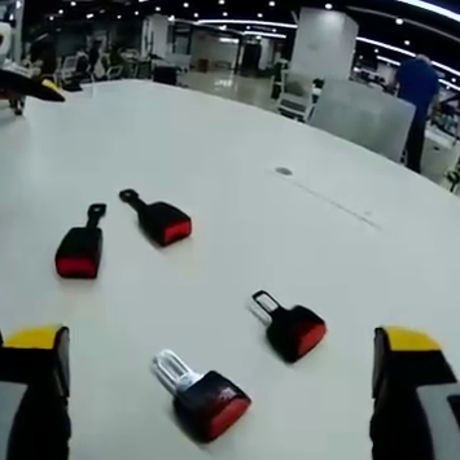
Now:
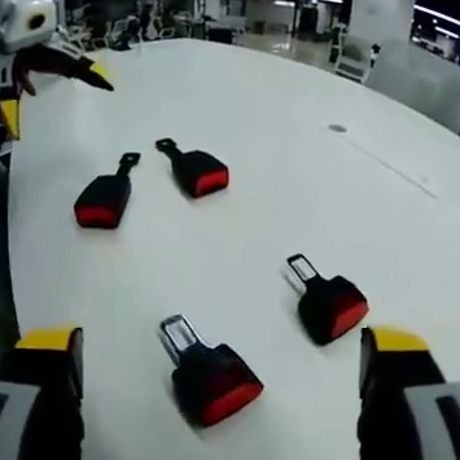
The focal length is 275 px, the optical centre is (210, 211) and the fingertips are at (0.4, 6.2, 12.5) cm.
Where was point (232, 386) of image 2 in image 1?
[226, 404]
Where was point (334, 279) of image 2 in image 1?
[295, 308]
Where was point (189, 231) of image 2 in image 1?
[161, 278]
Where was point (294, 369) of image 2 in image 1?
[271, 386]
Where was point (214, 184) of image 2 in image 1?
[180, 233]
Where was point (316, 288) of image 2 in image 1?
[280, 317]
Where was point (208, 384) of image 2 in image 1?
[205, 405]
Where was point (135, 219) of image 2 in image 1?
[110, 269]
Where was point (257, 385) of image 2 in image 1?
[246, 401]
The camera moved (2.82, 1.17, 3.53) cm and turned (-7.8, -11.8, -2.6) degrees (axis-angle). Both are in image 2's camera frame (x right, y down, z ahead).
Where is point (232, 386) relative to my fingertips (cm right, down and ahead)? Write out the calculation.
In image 1: (226, 404)
Lens distortion: noticeable, but triangulation still works here
Without the rotation = (226, 404) rotated by (7.8, 11.8, 2.6) degrees = (273, 359)
Parallax in x = 273 - 232 = 41 px
Pixels from centre = 273 - 210 = 63 px
Depth = (focal length · move right - pixels from centre · move ahead) / parallax = (275 · 2.82 - 63 · 3.53) / 41 = (775.5 - 222.39) / 41 = 553.11 / 41 = 13.5 cm
Right of the camera ≈ 1.3 cm
Down from the camera ≈ 10.2 cm
Offset = (right, down, depth) - fingertips = (1.3, 10.2, 13.5) - (0.4, 6.2, 12.5) = (0.9, 4.0, 1.0) cm
Between the fingers? no
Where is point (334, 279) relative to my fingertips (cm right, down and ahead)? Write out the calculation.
In image 1: (295, 308)
Lens distortion: too large to triangulate
Estimated depth ≈ 21.2 cm
Right of the camera ≈ 10.6 cm
Down from the camera ≈ 5.8 cm
Offset = (right, down, depth) - fingertips = (10.6, 5.8, 21.2) - (0.4, 6.2, 12.5) = (10.2, -0.4, 8.7) cm
Between the fingers? no
